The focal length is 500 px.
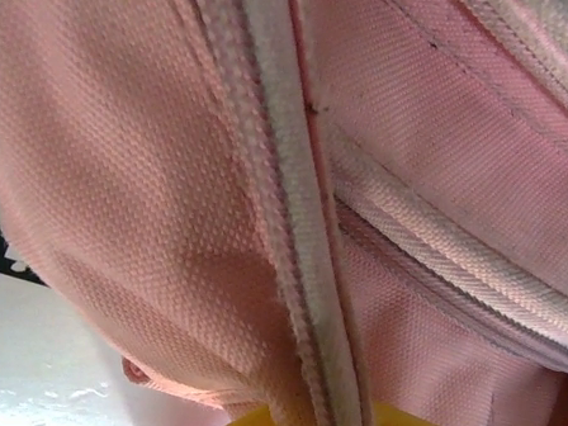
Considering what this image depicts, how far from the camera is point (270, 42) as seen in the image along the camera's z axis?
2.60 inches

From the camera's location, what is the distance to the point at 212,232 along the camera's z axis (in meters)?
0.072

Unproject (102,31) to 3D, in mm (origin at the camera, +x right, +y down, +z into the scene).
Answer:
(-26, -26, 75)

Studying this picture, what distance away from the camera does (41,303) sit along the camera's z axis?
4.88 inches

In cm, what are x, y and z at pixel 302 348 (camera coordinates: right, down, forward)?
(0.3, 1.9, 6.8)

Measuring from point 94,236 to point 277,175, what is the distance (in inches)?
1.22

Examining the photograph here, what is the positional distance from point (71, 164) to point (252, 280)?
34mm

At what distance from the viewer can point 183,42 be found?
0.071 meters

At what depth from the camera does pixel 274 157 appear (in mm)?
67

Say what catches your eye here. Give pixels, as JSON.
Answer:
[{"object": "backpack", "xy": [473, 198]}]

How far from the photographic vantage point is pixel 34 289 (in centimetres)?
12.3

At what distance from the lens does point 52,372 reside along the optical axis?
4.99 inches

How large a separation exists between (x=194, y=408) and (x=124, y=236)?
0.289 ft

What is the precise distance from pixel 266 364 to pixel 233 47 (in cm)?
4.3

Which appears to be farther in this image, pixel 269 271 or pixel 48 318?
pixel 48 318

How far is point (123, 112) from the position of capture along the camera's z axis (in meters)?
0.075
